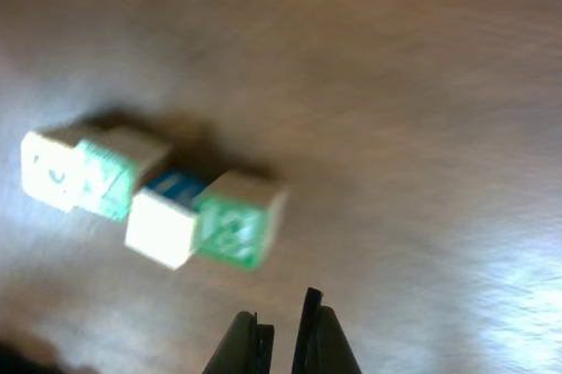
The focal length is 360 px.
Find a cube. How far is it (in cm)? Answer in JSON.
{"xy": [239, 202], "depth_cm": 15.4}
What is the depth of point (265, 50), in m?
0.152
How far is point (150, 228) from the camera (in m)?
0.169
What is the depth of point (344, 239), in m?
0.175
